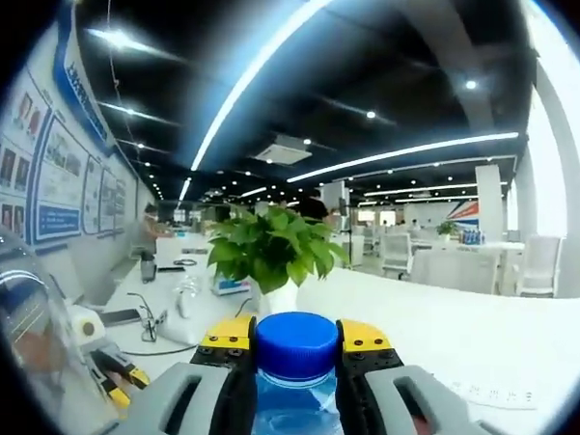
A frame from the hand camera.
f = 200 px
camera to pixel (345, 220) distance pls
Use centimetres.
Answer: Approximately 391.0 centimetres.
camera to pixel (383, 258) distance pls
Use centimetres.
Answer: Approximately 260.7 centimetres.
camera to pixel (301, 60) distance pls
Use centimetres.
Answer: Approximately 183.9 centimetres.
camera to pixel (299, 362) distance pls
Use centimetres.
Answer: Approximately 7.0 centimetres.
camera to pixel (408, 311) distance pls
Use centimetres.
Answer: Approximately 52.1 centimetres.
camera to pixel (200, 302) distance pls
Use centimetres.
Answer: Approximately 59.4 centimetres.
